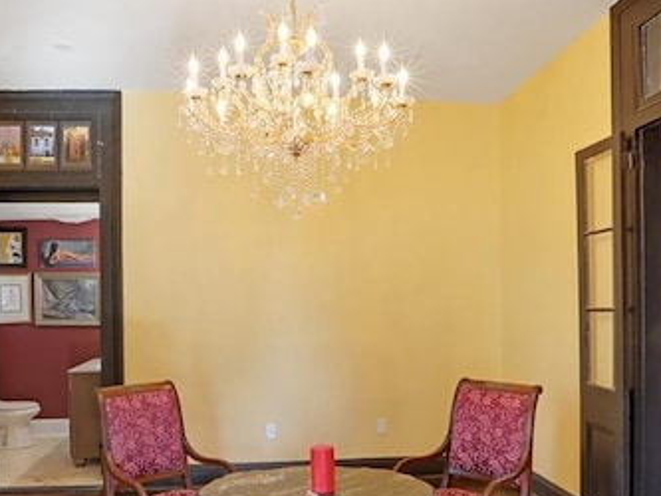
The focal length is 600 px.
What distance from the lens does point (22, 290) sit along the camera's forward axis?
260 inches

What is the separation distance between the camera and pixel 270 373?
4.71 meters

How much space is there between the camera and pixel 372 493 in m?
2.40

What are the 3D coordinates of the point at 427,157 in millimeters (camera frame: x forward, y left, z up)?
(5138, -776, 717)

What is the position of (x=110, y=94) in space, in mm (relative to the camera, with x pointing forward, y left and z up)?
(4721, 1727, 1183)

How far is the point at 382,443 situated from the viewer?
190 inches

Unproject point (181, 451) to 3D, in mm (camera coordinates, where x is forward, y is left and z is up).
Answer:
(3196, 829, -1130)

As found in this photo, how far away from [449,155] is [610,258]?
1864 mm

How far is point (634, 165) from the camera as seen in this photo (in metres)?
3.51

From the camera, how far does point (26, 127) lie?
466cm

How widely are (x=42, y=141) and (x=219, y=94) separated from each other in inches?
99.7

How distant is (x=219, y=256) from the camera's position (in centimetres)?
475

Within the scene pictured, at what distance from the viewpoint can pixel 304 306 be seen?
4.80 metres

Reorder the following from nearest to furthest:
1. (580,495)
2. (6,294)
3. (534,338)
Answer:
(580,495) → (534,338) → (6,294)

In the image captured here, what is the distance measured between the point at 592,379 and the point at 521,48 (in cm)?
216

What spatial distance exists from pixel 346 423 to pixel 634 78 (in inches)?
120

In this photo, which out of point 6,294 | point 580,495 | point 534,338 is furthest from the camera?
point 6,294

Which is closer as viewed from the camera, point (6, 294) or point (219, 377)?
point (219, 377)

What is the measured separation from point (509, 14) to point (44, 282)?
5.45 metres

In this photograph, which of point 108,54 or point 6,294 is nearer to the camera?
point 108,54

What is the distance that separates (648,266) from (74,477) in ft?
14.3

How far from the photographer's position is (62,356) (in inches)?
258
